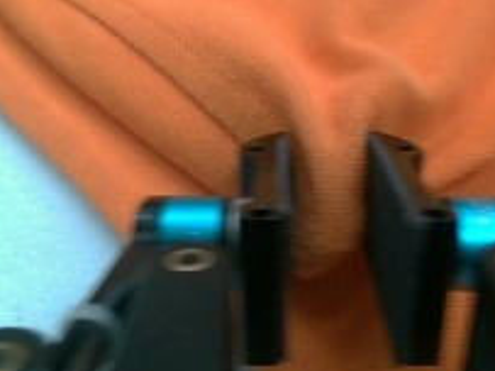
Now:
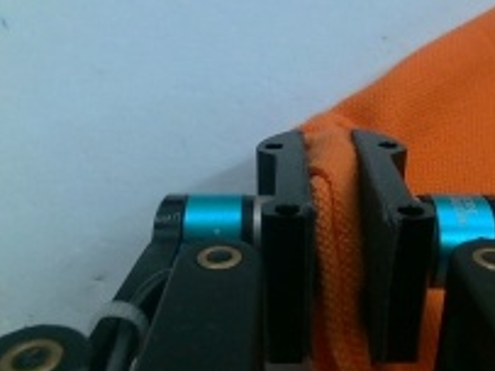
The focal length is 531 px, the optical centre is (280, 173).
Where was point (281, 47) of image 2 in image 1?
out of view
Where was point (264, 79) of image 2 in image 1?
out of view
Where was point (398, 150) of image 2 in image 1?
on the gripper
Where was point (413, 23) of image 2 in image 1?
out of view
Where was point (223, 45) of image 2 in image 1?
out of view
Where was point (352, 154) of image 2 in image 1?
on the gripper
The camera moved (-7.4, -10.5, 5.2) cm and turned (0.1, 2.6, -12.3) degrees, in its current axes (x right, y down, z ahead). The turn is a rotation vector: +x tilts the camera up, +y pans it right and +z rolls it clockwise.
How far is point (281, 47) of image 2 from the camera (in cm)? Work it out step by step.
Same point in image 1: out of view, so can't triangulate
Depth: about 13.6 cm
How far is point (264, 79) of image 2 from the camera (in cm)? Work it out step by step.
Same point in image 1: out of view, so can't triangulate
Depth: about 13.1 cm
